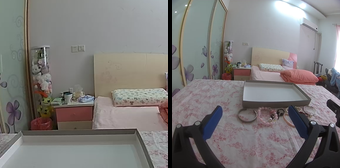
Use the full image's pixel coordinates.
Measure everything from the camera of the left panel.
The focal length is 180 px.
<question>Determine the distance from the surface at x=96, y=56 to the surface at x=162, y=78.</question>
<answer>0.91m</answer>
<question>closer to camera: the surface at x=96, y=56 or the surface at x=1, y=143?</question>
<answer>The surface at x=1, y=143</answer>
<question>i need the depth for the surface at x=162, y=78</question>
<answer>2.26m</answer>
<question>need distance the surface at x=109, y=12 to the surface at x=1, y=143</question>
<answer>2.22m</answer>
